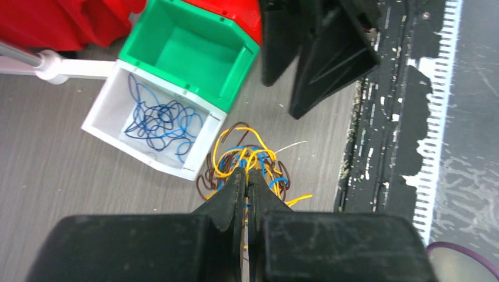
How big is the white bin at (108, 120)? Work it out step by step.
Physical size ≈ 18.5 cm
Edges: (100, 93), (209, 149)
Apparent size = √((209 - 100)² + (149 - 93)²) = 123 px
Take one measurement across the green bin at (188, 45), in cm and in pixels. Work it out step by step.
Physical size ≈ 18.3 cm
Edges: (138, 20), (246, 75)
Apparent size = √((246 - 138)² + (75 - 20)²) = 121 px
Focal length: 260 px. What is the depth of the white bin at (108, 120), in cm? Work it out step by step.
Depth = focal length · physical size / apparent size = 260 · 18.5 / 123 = 39.1 cm
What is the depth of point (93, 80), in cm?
47.2
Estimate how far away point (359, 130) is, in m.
0.406
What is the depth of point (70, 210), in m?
0.449
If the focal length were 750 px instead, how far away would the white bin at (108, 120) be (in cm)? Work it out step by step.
Depth = focal length · physical size / apparent size = 750 · 18.5 / 123 = 112.8 cm
